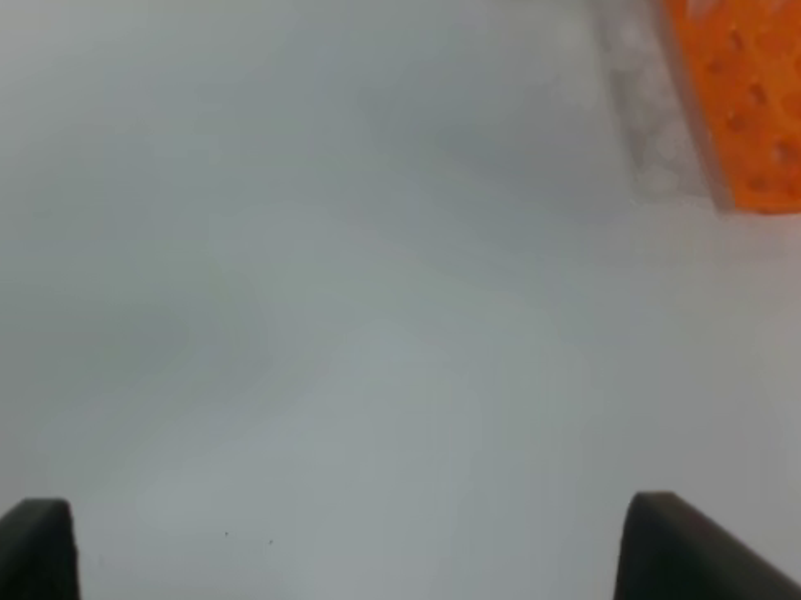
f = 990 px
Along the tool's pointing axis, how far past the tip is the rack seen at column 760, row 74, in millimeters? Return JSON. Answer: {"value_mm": 289}
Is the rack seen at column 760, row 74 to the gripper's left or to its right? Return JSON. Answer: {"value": "right"}
